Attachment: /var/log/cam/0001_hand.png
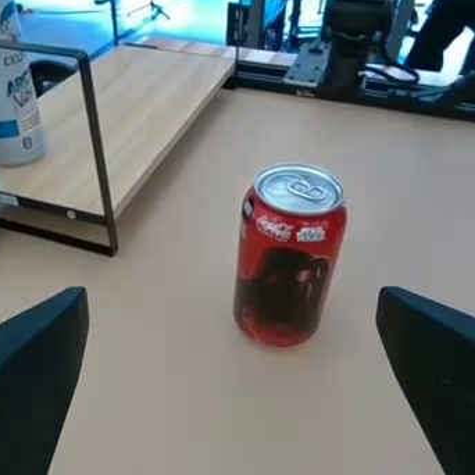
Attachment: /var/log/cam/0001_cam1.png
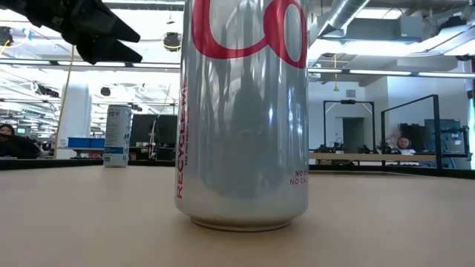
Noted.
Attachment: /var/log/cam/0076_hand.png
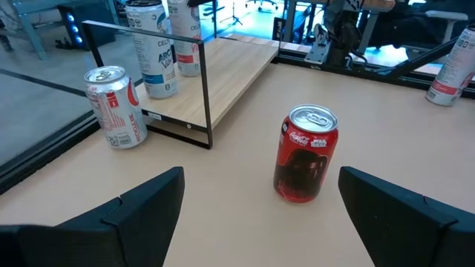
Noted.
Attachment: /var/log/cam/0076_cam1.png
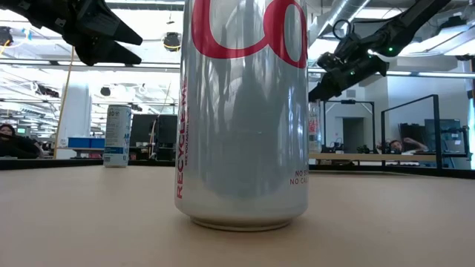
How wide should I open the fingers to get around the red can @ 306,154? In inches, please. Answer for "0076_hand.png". 2.5 inches.
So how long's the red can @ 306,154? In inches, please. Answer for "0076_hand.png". 5.2 inches.
